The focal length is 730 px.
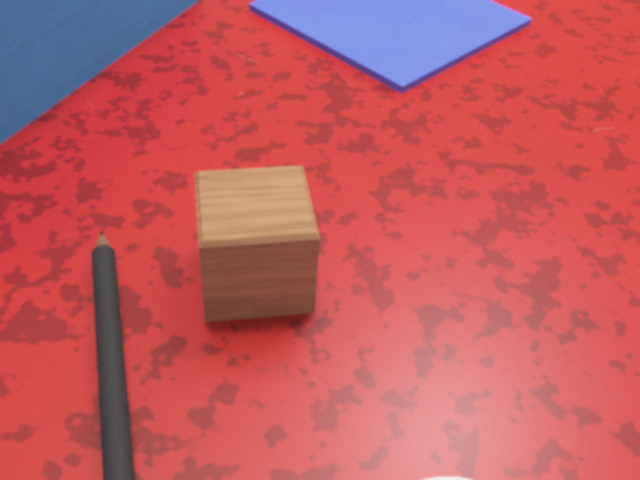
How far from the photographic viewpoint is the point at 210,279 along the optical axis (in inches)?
8.67

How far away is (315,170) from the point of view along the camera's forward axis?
29.6 cm

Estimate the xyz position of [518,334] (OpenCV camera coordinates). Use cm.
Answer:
(6.5, 3.1, 23.8)

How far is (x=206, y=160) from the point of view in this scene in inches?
11.69

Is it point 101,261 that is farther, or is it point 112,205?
point 112,205

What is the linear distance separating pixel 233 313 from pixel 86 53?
0.536 ft

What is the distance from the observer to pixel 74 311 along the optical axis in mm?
235

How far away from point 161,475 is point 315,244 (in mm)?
77

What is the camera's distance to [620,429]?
0.701 feet

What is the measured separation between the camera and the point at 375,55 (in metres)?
0.36

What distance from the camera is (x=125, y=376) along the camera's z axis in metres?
0.21

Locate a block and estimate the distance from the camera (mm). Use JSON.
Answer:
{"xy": [256, 242], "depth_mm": 213}

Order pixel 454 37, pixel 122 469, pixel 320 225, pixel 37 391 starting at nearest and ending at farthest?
1. pixel 122 469
2. pixel 37 391
3. pixel 320 225
4. pixel 454 37

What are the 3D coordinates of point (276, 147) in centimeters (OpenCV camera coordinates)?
(-1.8, -3.9, 30.6)

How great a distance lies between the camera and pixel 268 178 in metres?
0.23

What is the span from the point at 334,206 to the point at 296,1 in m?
0.17

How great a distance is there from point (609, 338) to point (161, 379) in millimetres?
144

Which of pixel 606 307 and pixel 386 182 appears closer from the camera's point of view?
pixel 606 307
